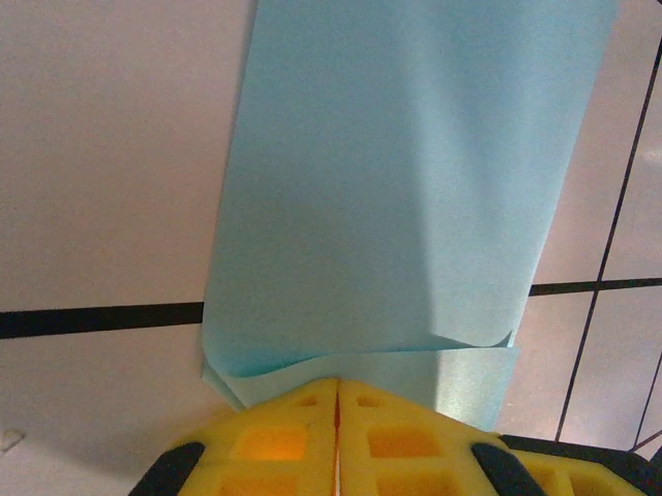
I'm trying to figure out how much farther back pixel 492,414 is than the paper at 403,176. Any idea? In inches, please. About 1.7 in.
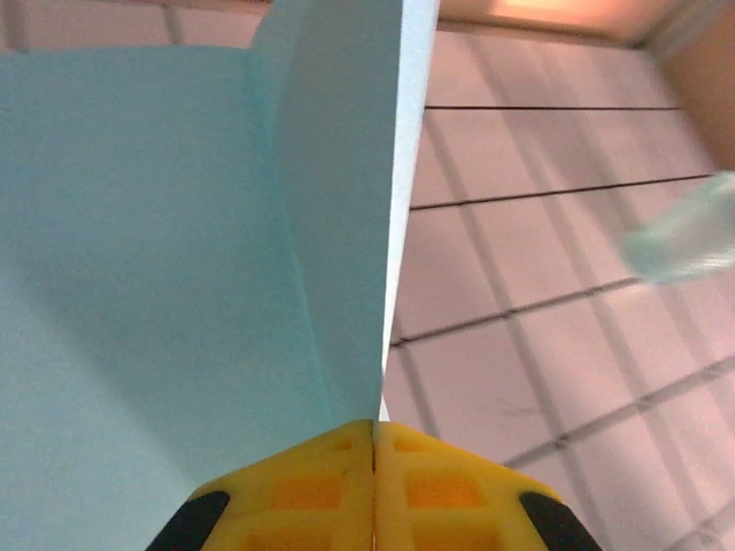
I'm trying to figure out how much farther back pixel 157,37 is than pixel 515,489. Any idea? In inches, please. About 10.7 in.
